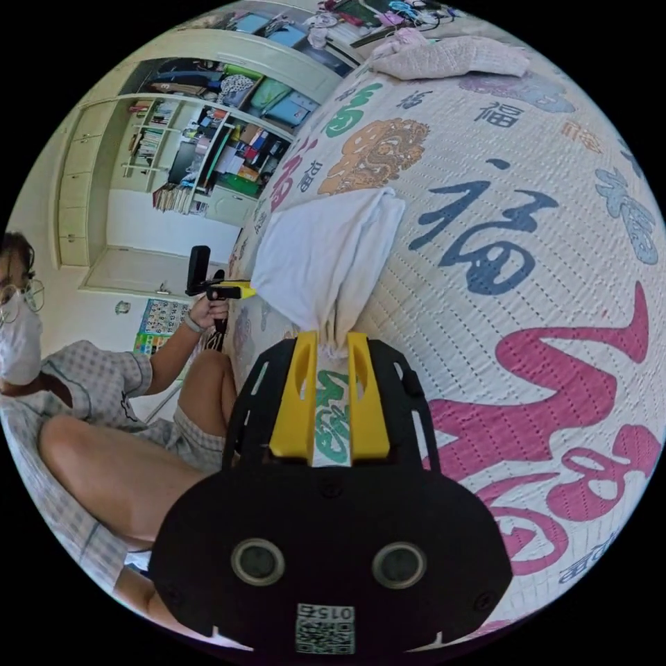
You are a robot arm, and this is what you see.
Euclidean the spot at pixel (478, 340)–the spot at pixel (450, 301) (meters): 0.030
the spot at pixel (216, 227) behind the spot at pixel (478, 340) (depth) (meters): 1.898
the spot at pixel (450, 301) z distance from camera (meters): 0.109
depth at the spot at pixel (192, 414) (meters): 0.406
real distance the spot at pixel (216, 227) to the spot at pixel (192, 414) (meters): 2.542
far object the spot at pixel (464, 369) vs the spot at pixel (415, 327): spot at pixel (415, 327)
